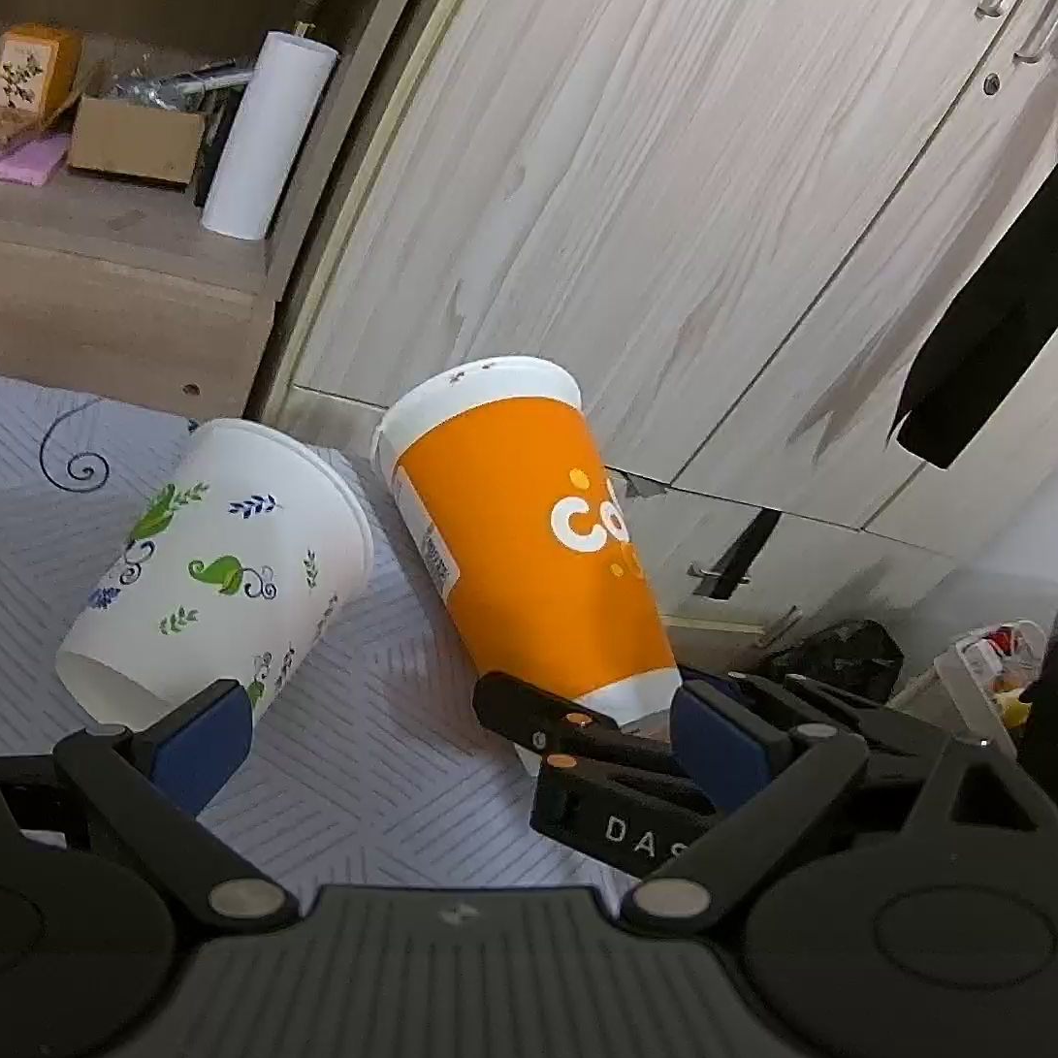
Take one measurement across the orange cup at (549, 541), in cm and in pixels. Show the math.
True span ≈ 6.9 cm
Edge pixels: (435, 583), (622, 516)
Apparent span = √((622 - 435)² + (583 - 516)²) = 199 px
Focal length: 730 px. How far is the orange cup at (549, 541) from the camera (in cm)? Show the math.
Distance from the camera = focal length × true span / apparent span = 730 × 6.9 / 199 = 25.3 cm
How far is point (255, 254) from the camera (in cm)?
55.2
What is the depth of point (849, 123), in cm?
42.1
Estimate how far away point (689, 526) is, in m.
0.75
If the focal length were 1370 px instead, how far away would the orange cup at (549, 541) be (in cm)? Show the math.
Distance from the camera = focal length × true span / apparent span = 1370 × 6.9 / 199 = 47.5 cm
